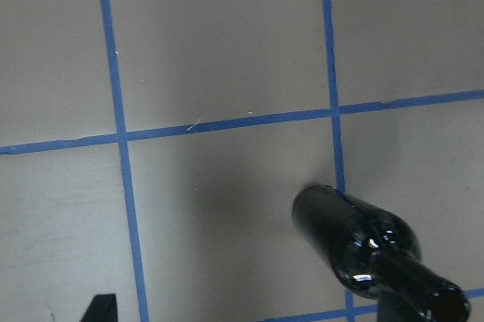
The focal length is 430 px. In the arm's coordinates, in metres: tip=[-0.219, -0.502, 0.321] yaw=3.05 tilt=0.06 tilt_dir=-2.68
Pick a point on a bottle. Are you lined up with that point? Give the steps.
Bottle: pixel (369, 247)
Spot straight below the gripper: (208, 179)
Error right in the image ≈ 0.114 m
Error up in the image ≈ -0.029 m
Image right, in the arm's axes = (cos(yaw), sin(yaw)) = (cos(3.05), sin(3.05)) = (-0.996, 0.091)
Image up, in the arm's axes = (-sin(yaw), cos(yaw)) = (-0.091, -0.996)
Move = error right × image right + error up × image up = 0.114 × (-0.996, 0.091) + (-0.029) × (-0.091, -0.996) = (-0.111, 0.039) m
Target = tip + move = (-0.219, -0.502) + (-0.111, 0.039) = (-0.330, -0.463) m
Distance to move = √((-0.111)² + 0.039²) = 0.118 m
Lined up (within 0.02 m)? 0.118 ≥ 0.02, so no
